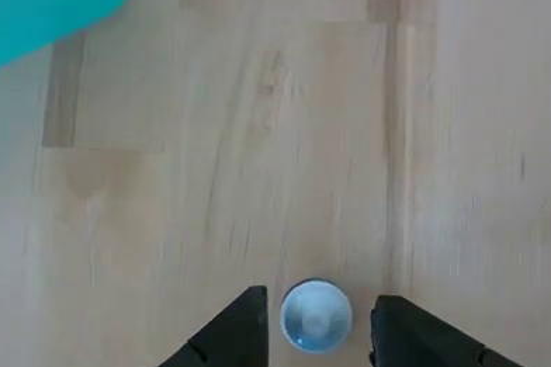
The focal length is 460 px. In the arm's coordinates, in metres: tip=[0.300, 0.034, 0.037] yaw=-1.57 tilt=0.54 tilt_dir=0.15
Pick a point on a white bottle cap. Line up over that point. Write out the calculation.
White bottle cap: pixel (314, 317)
Spot straight below the gripper: (325, 308)
Gap right in the picture ≈ -0.003 m
Gap up in the picture ≈ -0.002 m
Picture right, in the arm's axes = (cos(yaw), sin(yaw)) = (cos(-1.57), sin(-1.57)) = (0.001, -1.000)
Picture up, in the arm's axes = (-sin(yaw), cos(yaw)) = (1.000, 0.001)
Move = gap right × picture right + gap up × picture up = -0.003 × (0.001, -1.000) + (-0.002) × (1.000, 0.001) = (-0.002, 0.003) m
Target = tip + move = (0.300, 0.034) + (-0.002, 0.003) = (0.298, 0.037) m
Length of the move = √((-0.002)² + 0.003²) = 0.004 m
Lined up before moving (within 0.02 m)? 0.004 < 0.02, so yes
